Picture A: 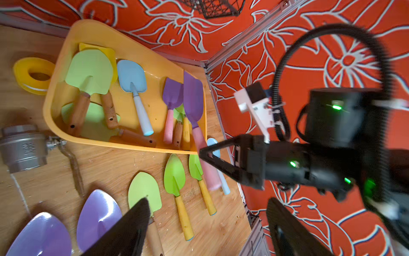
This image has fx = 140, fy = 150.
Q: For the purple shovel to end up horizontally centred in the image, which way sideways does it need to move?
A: right
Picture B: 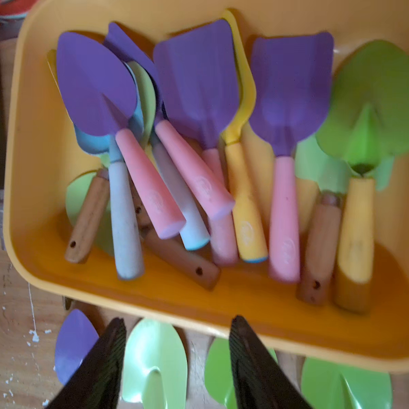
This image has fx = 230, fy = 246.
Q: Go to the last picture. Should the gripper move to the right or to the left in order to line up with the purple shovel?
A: right
